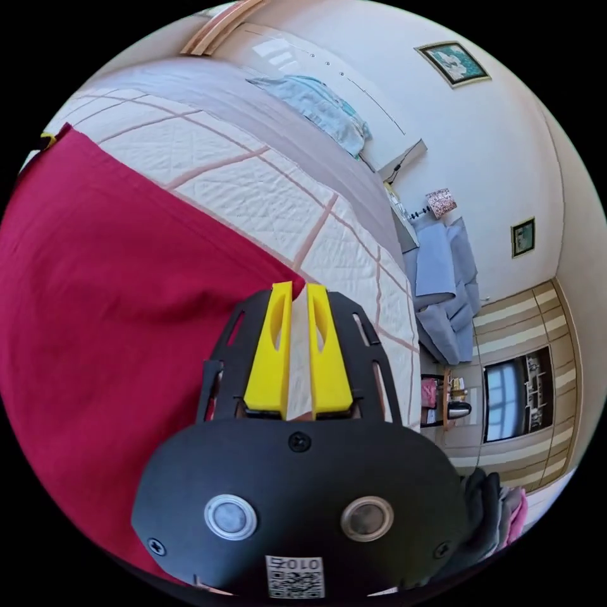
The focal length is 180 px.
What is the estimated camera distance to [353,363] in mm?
73

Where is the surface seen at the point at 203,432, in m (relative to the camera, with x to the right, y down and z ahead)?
(-0.032, 0.039, 0.044)

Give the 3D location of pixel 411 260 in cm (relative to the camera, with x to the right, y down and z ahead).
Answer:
(97.5, -45.1, 140.5)

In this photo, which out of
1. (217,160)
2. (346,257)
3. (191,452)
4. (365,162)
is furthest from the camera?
(365,162)

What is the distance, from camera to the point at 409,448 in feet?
0.132

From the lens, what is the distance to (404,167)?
1.165 metres

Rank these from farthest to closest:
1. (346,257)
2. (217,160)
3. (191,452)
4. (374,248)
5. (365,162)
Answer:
(365,162), (374,248), (346,257), (217,160), (191,452)

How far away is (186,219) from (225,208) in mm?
69

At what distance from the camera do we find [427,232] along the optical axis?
136.8 centimetres

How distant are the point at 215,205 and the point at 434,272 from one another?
1.505m

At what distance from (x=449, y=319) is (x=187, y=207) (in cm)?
277.0

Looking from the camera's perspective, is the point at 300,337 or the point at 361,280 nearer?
the point at 300,337

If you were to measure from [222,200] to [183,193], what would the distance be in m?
0.058

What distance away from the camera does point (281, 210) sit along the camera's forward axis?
0.922 feet

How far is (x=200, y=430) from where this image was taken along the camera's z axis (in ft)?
0.145

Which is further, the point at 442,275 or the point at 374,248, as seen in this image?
the point at 442,275

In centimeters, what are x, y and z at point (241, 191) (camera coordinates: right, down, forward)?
(-10.0, -19.0, 23.8)

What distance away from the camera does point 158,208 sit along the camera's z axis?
14.2 cm

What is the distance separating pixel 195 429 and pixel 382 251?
603 mm

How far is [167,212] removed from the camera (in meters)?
0.148

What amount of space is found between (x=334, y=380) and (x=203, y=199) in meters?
0.265

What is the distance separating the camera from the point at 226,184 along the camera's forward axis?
22.2cm
